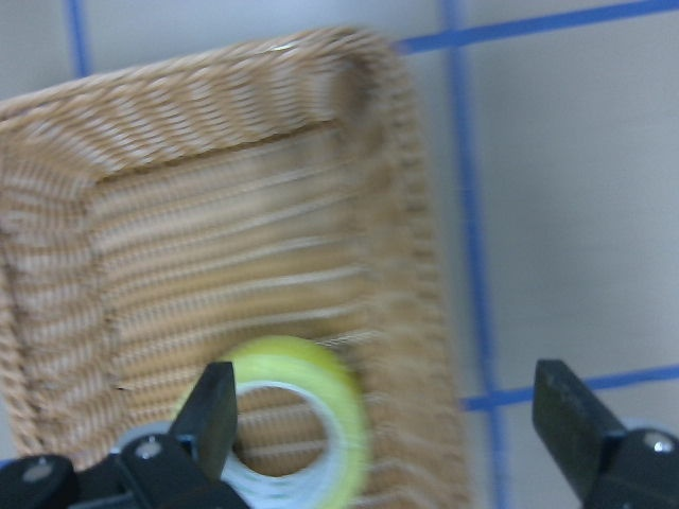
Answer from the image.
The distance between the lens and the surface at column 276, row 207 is 32 cm.
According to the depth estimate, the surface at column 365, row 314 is 32 cm from the camera.
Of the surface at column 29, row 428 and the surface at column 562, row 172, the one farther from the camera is the surface at column 562, row 172.
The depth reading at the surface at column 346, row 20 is 32 cm.
